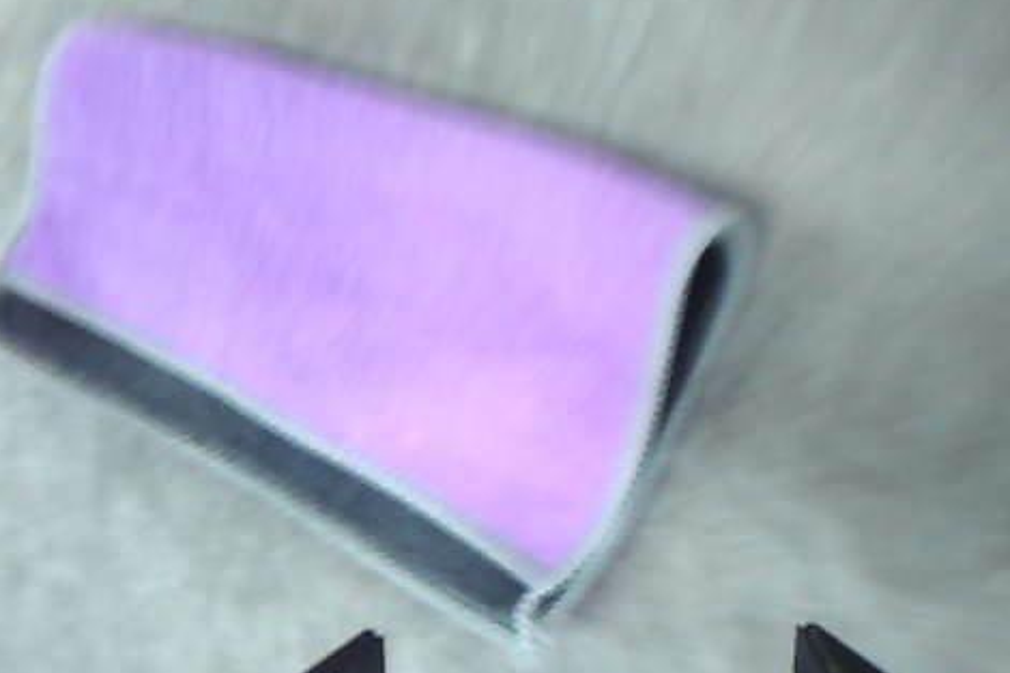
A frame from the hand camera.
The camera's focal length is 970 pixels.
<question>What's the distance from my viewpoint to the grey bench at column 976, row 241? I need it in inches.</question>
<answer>8.1 inches</answer>
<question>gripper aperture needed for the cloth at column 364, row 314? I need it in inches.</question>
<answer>4.7 inches</answer>
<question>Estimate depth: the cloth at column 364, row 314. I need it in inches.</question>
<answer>10.6 inches</answer>
